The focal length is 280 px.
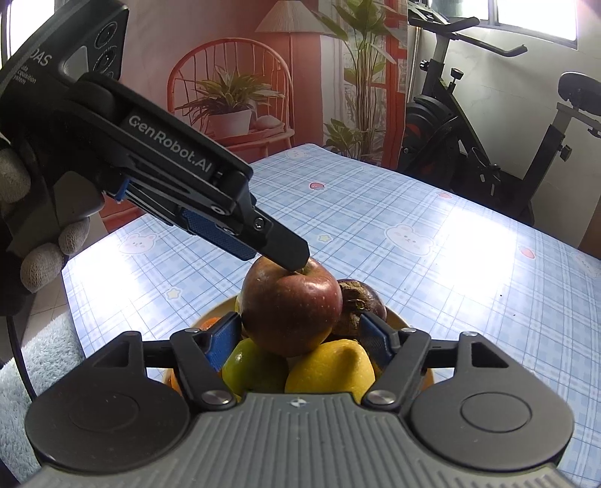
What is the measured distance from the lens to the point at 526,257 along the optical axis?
0.936ft

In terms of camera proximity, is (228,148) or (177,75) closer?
(177,75)

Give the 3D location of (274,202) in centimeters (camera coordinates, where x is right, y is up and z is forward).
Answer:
(-3.1, 6.9, 42.1)

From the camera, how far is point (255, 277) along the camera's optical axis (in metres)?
0.126

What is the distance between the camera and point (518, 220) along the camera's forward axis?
30.06 inches

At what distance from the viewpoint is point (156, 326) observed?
0.815 feet

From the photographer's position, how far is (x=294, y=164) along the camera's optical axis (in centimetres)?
54.0

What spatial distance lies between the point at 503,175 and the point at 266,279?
1.020 meters

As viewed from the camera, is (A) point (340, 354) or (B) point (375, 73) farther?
(B) point (375, 73)

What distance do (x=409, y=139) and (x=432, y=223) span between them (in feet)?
3.138

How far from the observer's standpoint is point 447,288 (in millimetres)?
263

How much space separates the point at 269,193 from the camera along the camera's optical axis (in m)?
0.446

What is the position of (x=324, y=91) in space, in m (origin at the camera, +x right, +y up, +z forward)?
(0.105, 0.551, 0.869)

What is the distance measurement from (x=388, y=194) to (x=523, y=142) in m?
0.990

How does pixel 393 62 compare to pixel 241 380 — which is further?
pixel 393 62

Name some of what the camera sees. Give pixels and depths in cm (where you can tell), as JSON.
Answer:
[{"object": "bowl", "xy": [392, 318]}, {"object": "yellow lemon", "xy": [331, 369], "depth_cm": 13.5}, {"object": "dark mangosteen", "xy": [362, 300], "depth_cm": 18.3}, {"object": "red apple", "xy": [291, 306], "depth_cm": 11.6}]

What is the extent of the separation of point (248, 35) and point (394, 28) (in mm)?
566

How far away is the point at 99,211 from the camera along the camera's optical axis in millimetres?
785
